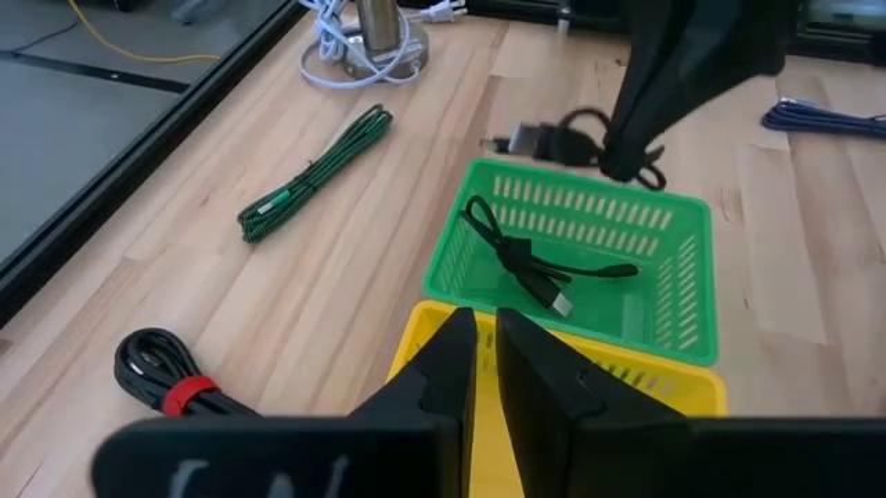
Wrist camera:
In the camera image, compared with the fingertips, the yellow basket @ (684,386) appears lower.
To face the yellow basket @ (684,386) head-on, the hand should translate 10.5 cm right and 8.0 cm down.
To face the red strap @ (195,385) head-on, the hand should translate 14.9 cm left and 9.7 cm down.
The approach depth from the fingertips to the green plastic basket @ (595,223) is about 19.8 cm.
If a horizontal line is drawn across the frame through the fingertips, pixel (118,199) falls above it.
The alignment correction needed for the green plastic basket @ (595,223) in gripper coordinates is 9.1 cm right and 3.0 cm down.
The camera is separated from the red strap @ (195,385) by 24.5 cm.
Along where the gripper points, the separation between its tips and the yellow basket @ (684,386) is 8.5 cm.
